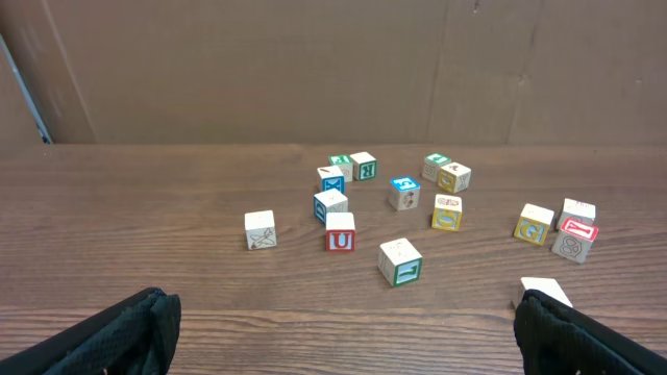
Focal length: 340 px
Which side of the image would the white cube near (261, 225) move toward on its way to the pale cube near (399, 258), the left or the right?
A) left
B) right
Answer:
B
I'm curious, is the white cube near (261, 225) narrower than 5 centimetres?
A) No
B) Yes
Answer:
B
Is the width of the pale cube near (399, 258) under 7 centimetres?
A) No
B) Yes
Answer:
B
